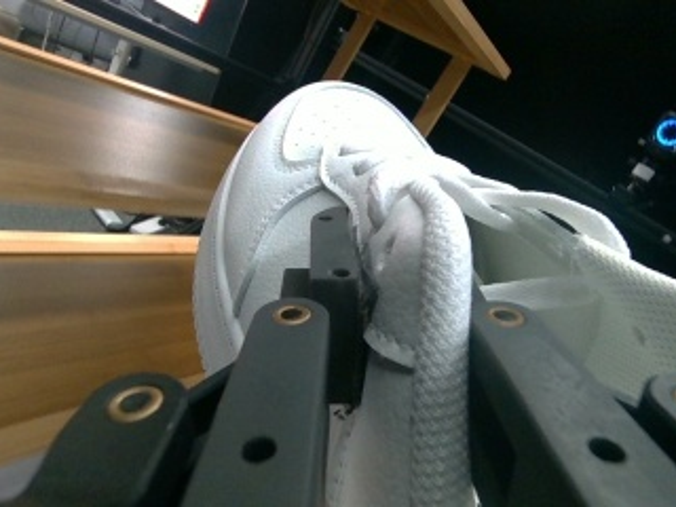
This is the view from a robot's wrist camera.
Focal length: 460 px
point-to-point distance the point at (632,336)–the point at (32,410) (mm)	353
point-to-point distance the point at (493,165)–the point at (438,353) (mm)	1282
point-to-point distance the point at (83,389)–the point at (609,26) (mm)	1360
